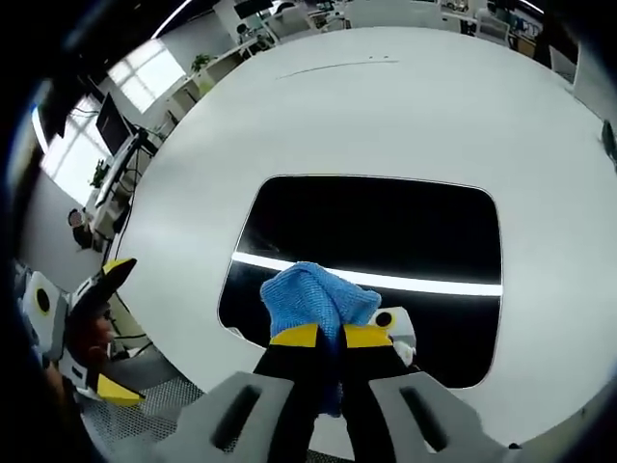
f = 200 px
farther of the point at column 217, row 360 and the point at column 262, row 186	The point at column 262, row 186.
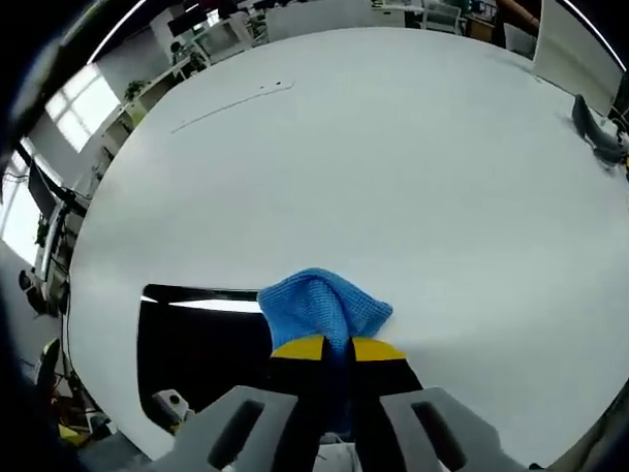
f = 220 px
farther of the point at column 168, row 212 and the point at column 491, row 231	The point at column 168, row 212.
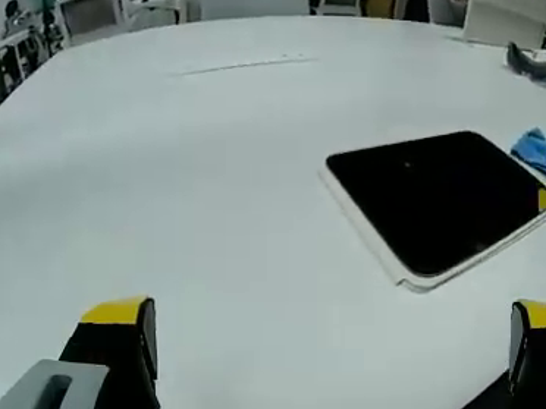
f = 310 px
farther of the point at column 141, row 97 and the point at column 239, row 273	The point at column 141, row 97.
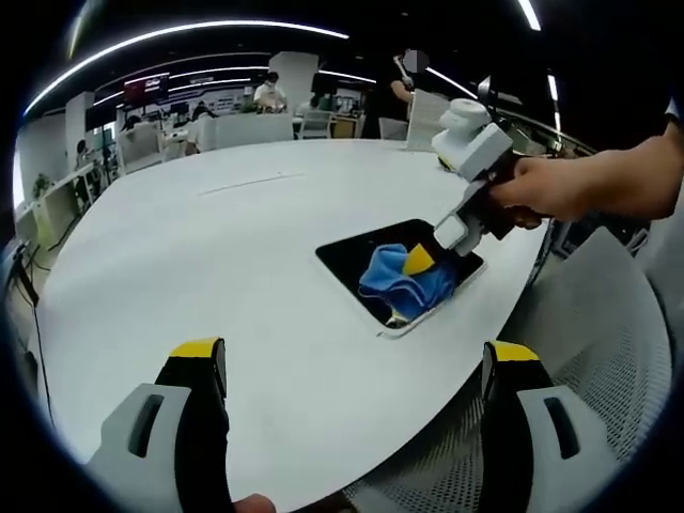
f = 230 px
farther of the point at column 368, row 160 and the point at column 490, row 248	The point at column 368, row 160.
